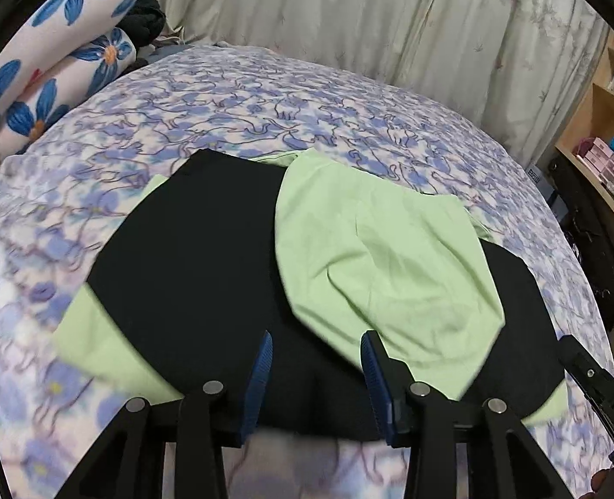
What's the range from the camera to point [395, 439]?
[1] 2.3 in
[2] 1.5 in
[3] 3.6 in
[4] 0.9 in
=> 1
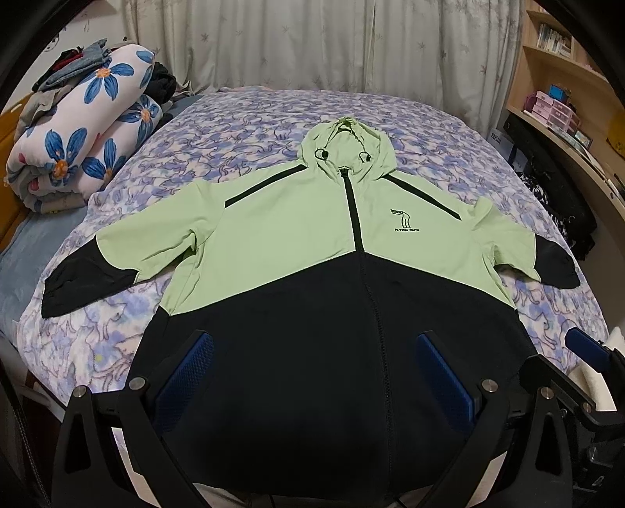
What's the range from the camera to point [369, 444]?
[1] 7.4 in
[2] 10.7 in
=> 1
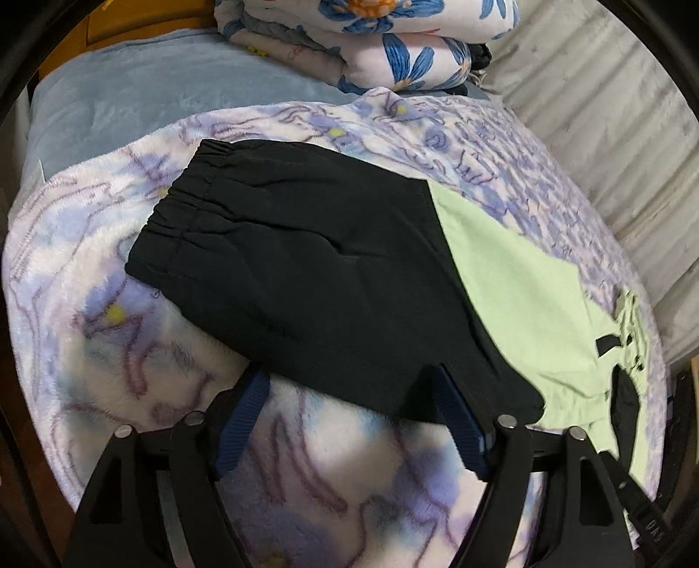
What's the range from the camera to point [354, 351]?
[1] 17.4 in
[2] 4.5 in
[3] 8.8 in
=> 2
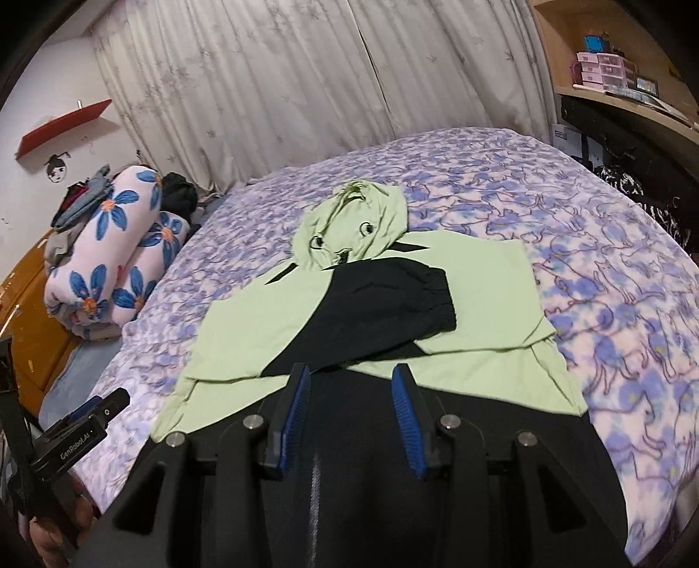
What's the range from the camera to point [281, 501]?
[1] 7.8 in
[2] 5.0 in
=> 1
